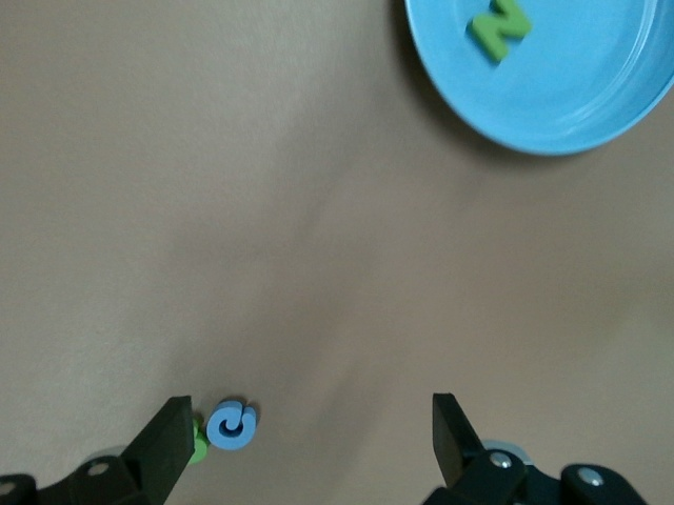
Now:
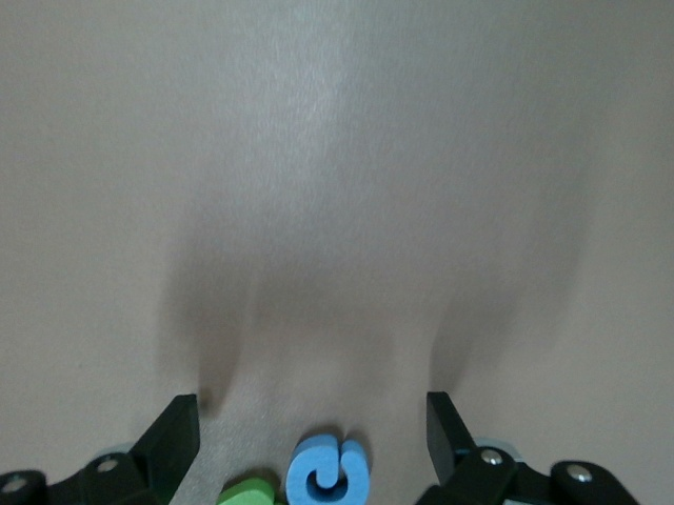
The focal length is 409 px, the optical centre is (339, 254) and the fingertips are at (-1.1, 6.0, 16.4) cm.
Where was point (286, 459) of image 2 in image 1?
[209, 410]
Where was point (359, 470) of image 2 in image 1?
[251, 423]
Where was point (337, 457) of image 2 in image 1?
[240, 414]
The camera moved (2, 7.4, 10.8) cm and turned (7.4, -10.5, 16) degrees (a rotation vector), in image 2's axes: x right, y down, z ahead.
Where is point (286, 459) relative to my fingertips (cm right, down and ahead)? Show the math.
In image 1: (209, 410)
Lens distortion: small
With the camera's turn undone = (209, 410) rotated by (-7.4, 10.5, -16) degrees = (338, 488)
Shift in x = 338 - 286 = 52 px
Pixels from centre = 338 - 339 = -1 px
Depth = (focal length · move right - pixels from centre · move ahead) / shift = (409 · 2 - (-1) · 10.8) / 52 = (818 - (-10.8)) / 52 = 828.8 / 52 = 15.9 cm
Right of the camera = (x - centre x) · depth / focal length = (286 - 339) · 15.9 / 409 = -2.1 cm
Down from the camera = (y - centre y) · depth / focal length = (459 - 254) · 15.9 / 409 = 8.0 cm
From the fingertips = (right, down, depth) - fingertips = (-2.1, 8.0, 15.9) - (-1.1, 6.0, 16.4) = (-1.0, 2.0, -0.5) cm
Between the fingers? no
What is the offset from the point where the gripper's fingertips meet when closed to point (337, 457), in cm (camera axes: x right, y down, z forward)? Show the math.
In image 1: (240, 414)
Lens distortion: small
With the camera's turn undone = (240, 414) rotated by (-7.4, 10.5, -16) degrees = (369, 487)
Shift in x = 369 - 337 = 32 px
Pixels from centre = 369 - 339 = 30 px
Depth = (focal length · move right - pixels from centre · move ahead) / shift = (409 · 2 - 30 · 10.8) / 32 = (818 - 324) / 32 = 494 / 32 = 15.4 cm
Right of the camera = (x - centre x) · depth / focal length = (337 - 339) · 15.4 / 409 = -0.1 cm
Down from the camera = (y - centre y) · depth / focal length = (457 - 254) · 15.4 / 409 = 7.6 cm
From the fingertips = (right, down, depth) - fingertips = (-0.1, 7.6, 15.4) - (-1.1, 6.0, 16.4) = (1.0, 1.6, -1.0) cm
Between the fingers? maybe
